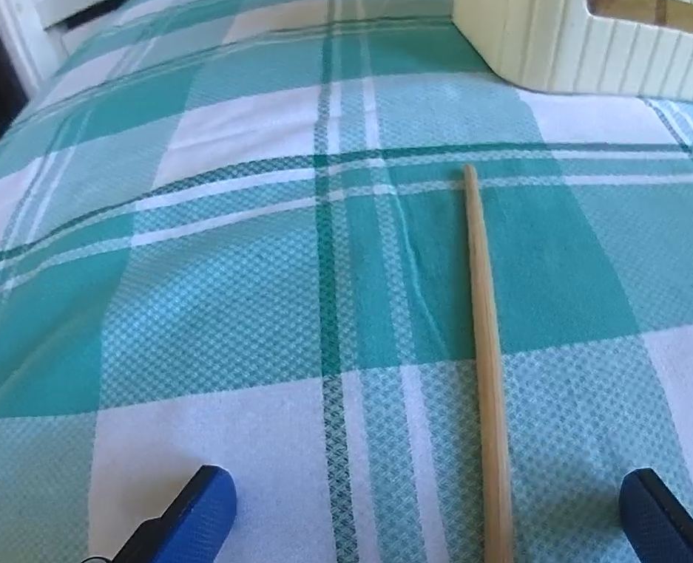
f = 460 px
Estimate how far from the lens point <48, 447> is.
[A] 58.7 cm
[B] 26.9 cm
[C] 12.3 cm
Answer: C
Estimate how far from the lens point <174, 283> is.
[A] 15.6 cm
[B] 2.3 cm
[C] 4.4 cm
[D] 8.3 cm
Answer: A
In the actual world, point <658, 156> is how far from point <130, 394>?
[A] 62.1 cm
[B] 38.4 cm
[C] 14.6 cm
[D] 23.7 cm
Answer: D
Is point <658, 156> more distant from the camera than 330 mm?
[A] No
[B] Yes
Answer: A
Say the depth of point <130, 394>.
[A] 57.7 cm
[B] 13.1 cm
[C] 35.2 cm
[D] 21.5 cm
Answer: B
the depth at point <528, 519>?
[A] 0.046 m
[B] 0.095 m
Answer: B
